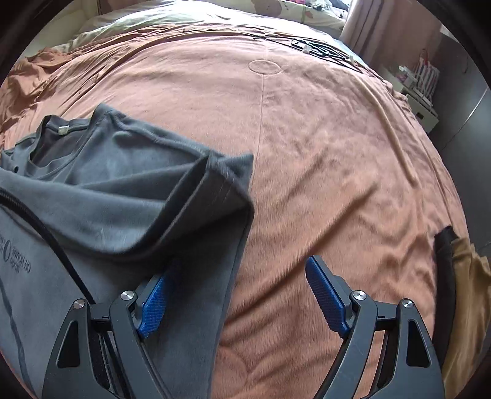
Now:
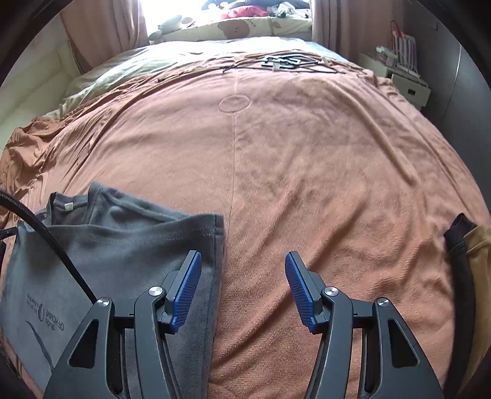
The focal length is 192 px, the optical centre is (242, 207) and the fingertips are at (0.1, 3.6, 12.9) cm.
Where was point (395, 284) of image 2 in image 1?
[397, 262]
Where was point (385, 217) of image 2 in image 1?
[392, 203]
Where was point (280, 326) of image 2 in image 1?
[299, 280]
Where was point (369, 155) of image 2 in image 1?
[381, 148]
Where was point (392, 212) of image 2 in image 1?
[397, 201]
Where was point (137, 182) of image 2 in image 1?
[152, 112]
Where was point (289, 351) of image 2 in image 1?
[305, 308]
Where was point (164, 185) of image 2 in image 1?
[183, 119]
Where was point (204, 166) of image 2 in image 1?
[230, 111]
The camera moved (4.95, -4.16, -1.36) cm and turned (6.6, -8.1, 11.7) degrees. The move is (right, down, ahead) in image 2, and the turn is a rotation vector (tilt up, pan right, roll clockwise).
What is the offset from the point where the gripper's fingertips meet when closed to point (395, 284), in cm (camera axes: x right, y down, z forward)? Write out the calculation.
Same point in image 1: (397, 262)
Lens distortion: too large to triangulate
Depth ≈ 15.2 cm
Right of the camera ≈ 17.4 cm
Down from the camera ≈ 8.7 cm
Offset = (right, down, depth) - fingertips = (17.4, 8.7, 15.2) - (0.1, 3.6, 12.9) = (17.3, 5.1, 2.3) cm
Between the fingers? no
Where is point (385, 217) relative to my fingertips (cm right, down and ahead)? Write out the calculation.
Same point in image 1: (392, 203)
Lens distortion: too large to triangulate
Depth ≈ 19.2 cm
Right of the camera ≈ 18.0 cm
Down from the camera ≈ 1.2 cm
Offset = (right, down, depth) - fingertips = (18.0, 1.2, 19.2) - (0.1, 3.6, 12.9) = (17.9, -2.4, 6.3) cm
Between the fingers? no
